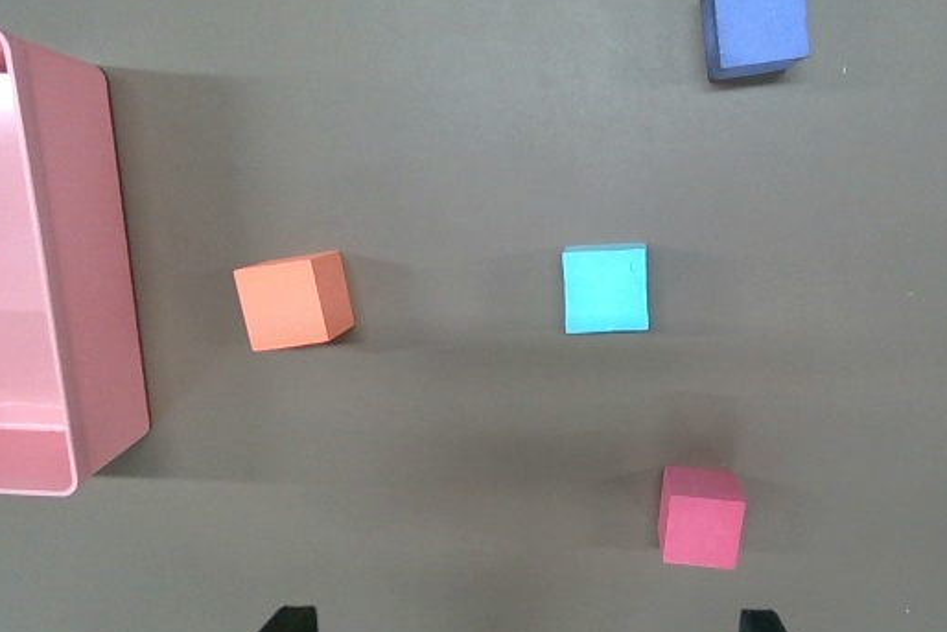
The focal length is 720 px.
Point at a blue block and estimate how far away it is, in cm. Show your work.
Position in the image: (752, 8)
Opposite edges: (704, 27), (805, 16)
Size in pixels = sqrt((805 - 704)^2 + (27 - 16)^2) = 102 px
True size: about 6.6 cm
Depth = focal length * true size / size in pixels = 720 * 6.6 / 102 = 46.6 cm
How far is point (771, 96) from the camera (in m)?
0.529
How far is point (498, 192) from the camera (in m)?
0.557
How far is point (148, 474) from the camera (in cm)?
63.4
